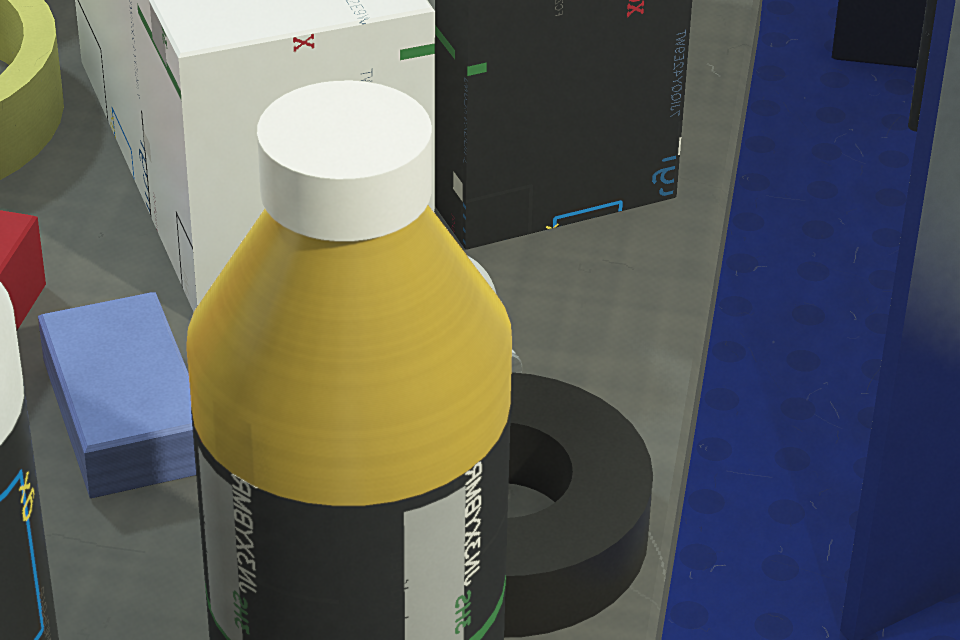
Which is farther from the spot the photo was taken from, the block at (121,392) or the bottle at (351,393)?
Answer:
Checking the block at (121,392) against the bottle at (351,393), the farther from the camera turns out to be the block.
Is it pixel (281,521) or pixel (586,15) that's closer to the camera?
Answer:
Of pixel (281,521) and pixel (586,15), the camera is closer to pixel (281,521).
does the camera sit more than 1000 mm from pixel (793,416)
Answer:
yep
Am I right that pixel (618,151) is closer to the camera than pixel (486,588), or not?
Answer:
nope
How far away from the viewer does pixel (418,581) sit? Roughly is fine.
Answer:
From where the picture was taken, pixel (418,581) is about 444 mm away.
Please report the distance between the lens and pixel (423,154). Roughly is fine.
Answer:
The scene depth at pixel (423,154) is 410 mm.
